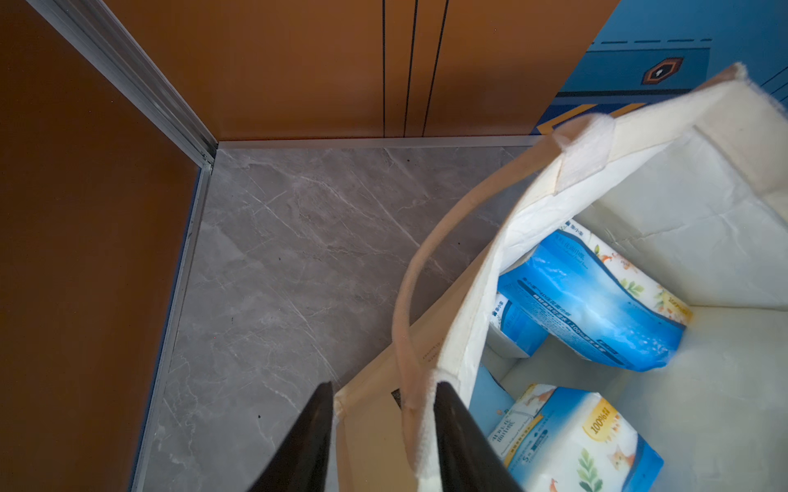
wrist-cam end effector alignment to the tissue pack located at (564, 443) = right 135 millimeters, then down 133 millimeters
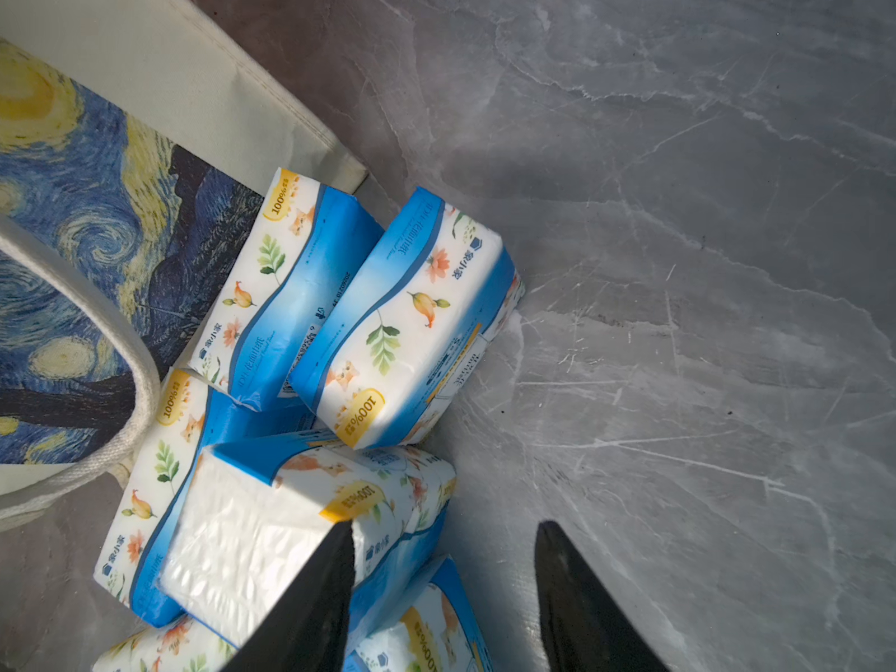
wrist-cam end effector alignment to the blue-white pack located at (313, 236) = left 81 millimeters, then up 33 millimeters
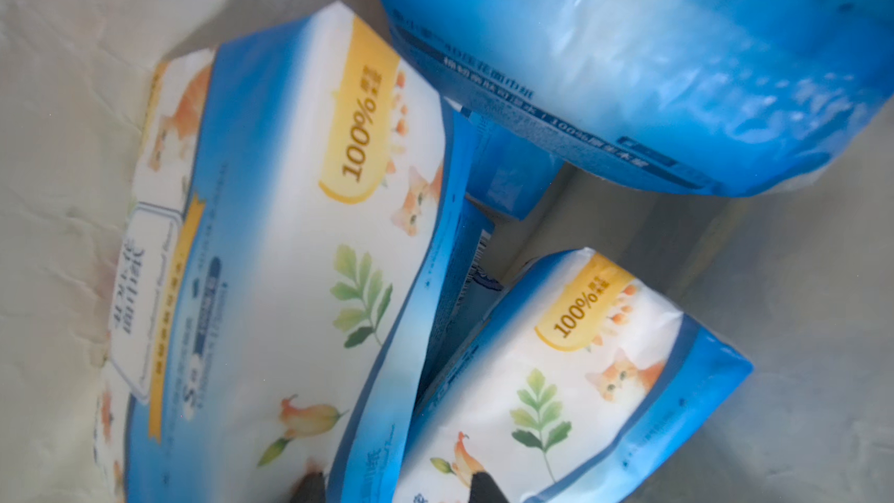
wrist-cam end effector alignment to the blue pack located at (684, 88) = right 72 millimeters, then up 91 millimeters
